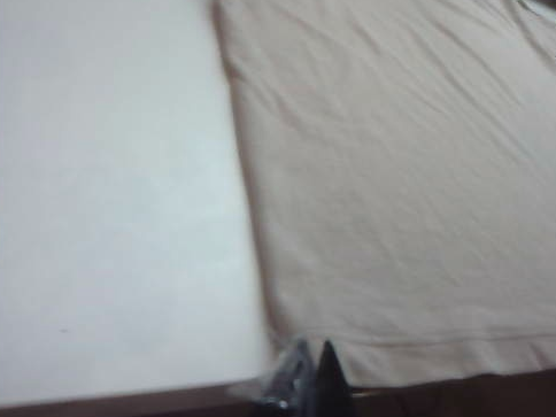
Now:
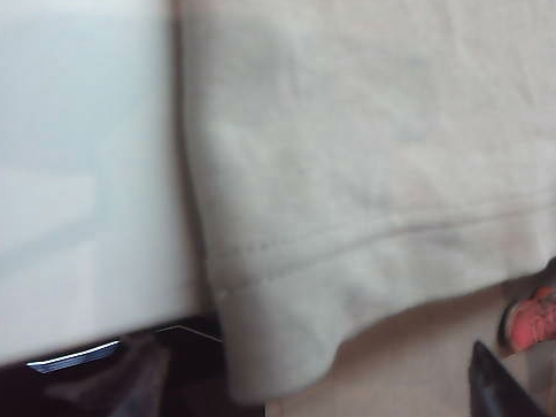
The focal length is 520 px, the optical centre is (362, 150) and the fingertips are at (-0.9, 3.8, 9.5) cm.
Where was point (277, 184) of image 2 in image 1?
[307, 312]
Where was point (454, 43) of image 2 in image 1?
[393, 260]
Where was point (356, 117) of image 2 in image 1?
[343, 293]
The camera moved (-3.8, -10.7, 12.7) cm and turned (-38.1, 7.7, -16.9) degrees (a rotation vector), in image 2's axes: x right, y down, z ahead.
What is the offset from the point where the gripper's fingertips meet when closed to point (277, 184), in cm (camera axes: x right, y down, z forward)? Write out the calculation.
Match in image 1: (307, 312)
Lens distortion: small
Without the rotation = (307, 312) rotated by (38.1, -7.7, 16.9) degrees = (237, -80)
Shift in y = -80 - 184 = -264 px
Pixels from centre = -80 - 150 = -230 px
Depth = (focal length * move down - pixels from centre * move ahead) / shift = (520 * (-10.7) - (-230) * 12.7) / (-264) = (-5564 - (-2921)) / (-264) = -2643 / (-264) = 10.0 cm
Right of the camera = (x - centre x) * depth / focal length = (277 - 362) * 10.0 / 520 = -1.6 cm
Down from the camera = (y - centre y) * depth / focal length = (184 - 150) * 10.0 / 520 = 0.7 cm
From the fingertips = (right, down, depth) - fingertips = (-1.6, 0.7, 10.0) - (-0.9, 3.8, 9.5) = (-0.7, -3.1, 0.5) cm
Would closing now pinch that exact spot? no
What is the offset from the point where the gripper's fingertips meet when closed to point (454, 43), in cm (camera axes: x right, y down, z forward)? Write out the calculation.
Match in image 1: (393, 260)
Lens distortion: small
Without the rotation = (393, 260) rotated by (38.1, -7.7, 16.9) degrees = (340, -107)
Shift in y = -107 - 43 = -150 px
Pixels from centre = -107 - 150 = -257 px
Depth = (focal length * move down - pixels from centre * move ahead) / shift = (520 * (-10.7) - (-257) * 12.7) / (-150) = (-5564 - (-3263.9)) / (-150) = -2300.1 / (-150) = 15.3 cm
Right of the camera = (x - centre x) * depth / focal length = (454 - 362) * 15.3 / 520 = 2.7 cm
Down from the camera = (y - centre y) * depth / focal length = (43 - 150) * 15.3 / 520 = -3.1 cm
From the fingertips = (right, down, depth) - fingertips = (2.7, -3.1, 15.3) - (-0.9, 3.8, 9.5) = (3.6, -6.9, 5.8) cm
Would closing now pinch that exact spot? no
